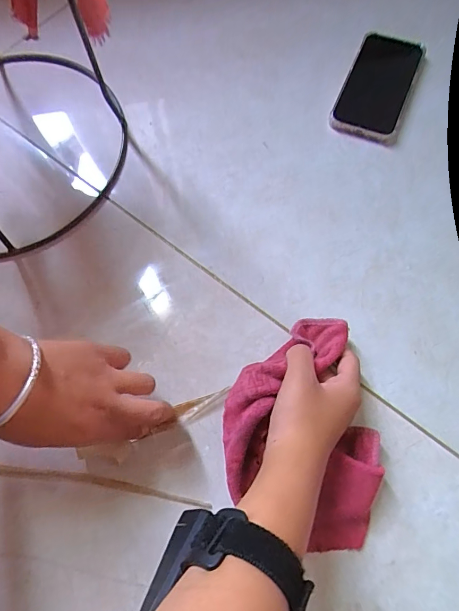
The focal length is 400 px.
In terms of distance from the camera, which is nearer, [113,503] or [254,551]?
[254,551]

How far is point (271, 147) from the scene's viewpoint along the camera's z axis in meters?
0.452

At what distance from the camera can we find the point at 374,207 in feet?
1.384

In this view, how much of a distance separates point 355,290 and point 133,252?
226 mm

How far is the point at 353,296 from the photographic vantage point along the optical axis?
1.278 ft

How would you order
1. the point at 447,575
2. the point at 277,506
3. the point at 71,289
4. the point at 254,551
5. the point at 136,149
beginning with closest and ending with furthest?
the point at 254,551, the point at 277,506, the point at 447,575, the point at 71,289, the point at 136,149

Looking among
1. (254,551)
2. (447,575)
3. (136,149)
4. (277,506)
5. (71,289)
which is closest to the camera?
(254,551)

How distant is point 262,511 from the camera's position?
22.5 cm

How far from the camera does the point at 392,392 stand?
0.359 metres

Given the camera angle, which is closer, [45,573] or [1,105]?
[45,573]

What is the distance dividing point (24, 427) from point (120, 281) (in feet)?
0.611

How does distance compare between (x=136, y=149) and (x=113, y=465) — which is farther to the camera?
(x=136, y=149)

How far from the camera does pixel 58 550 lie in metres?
0.328

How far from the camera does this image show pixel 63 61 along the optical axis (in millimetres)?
498

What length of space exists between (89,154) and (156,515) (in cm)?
56.3

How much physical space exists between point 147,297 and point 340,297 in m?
0.188

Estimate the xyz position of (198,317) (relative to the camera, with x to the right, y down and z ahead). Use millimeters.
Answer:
(-29, 12, 388)

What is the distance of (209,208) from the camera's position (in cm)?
42.8

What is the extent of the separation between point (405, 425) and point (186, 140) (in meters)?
0.372

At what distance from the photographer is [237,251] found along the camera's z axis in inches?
16.17

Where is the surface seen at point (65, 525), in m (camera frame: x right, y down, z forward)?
(-0.135, 0.182, 0.334)

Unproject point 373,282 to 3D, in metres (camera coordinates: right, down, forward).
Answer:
(0.140, -0.022, 0.394)

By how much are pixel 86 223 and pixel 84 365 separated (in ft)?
0.682
